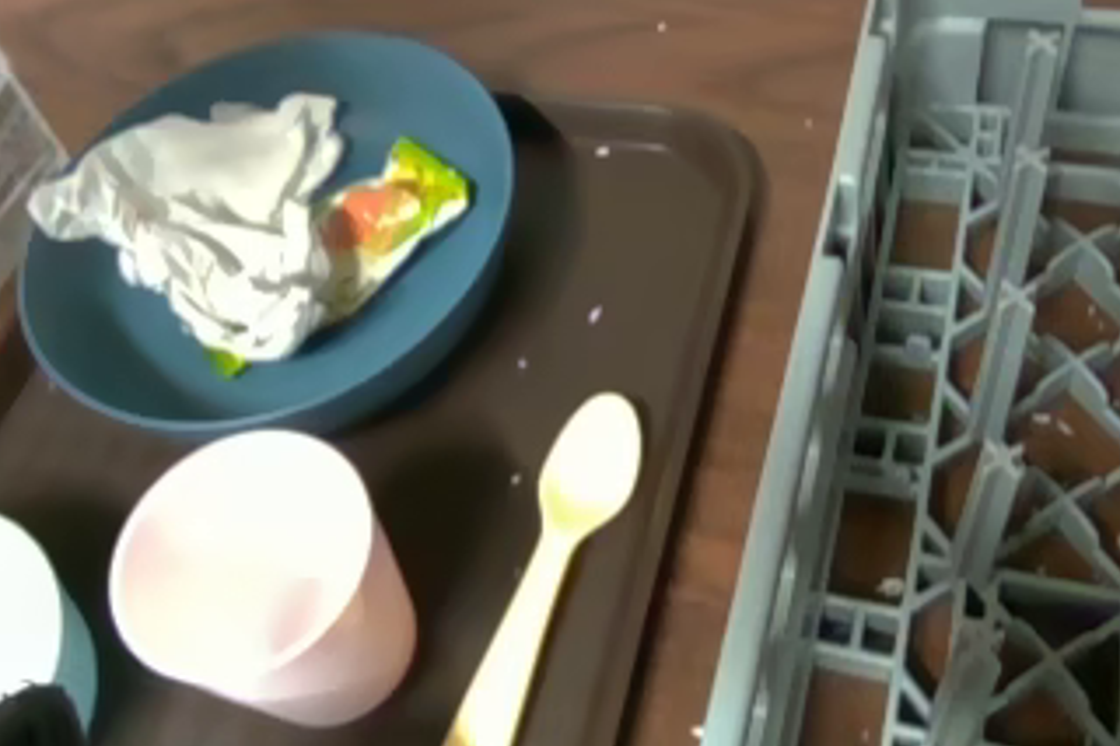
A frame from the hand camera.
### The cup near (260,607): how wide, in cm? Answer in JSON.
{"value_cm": 9.0}

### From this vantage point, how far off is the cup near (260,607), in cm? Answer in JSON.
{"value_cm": 36.8}

